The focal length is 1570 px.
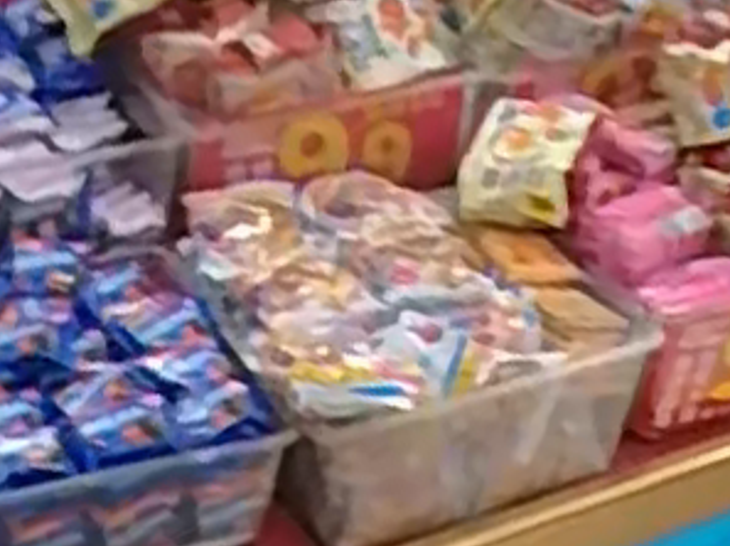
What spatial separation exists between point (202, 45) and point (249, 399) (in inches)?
13.09

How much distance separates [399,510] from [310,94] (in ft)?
1.090

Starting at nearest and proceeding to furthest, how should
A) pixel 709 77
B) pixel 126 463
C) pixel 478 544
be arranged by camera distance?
pixel 126 463, pixel 478 544, pixel 709 77

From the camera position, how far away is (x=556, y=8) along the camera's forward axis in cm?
129.7

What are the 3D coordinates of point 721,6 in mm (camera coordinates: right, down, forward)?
(281, -210, 1241)

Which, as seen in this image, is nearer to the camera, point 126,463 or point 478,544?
point 126,463

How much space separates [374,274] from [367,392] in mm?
140

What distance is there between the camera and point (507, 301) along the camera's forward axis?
1.146 meters

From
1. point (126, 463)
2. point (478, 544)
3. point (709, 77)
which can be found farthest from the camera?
point (709, 77)

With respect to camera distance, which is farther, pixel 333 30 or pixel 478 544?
pixel 333 30

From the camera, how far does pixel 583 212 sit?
1.205 m

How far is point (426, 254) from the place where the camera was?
3.806 ft

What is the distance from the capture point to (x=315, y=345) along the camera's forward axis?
1050 mm

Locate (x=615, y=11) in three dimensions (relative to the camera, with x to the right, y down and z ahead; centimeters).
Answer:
(21.7, -22.6, 136.3)

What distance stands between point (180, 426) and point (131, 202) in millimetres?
281

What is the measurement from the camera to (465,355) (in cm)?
109.4

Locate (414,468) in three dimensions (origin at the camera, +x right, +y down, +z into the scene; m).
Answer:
(0.034, 0.135, 1.077)

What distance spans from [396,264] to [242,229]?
12.0cm

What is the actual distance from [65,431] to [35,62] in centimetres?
39.4

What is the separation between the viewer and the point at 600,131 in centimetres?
128.6

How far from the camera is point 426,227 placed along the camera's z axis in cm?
118.9

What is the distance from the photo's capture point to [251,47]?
1205mm
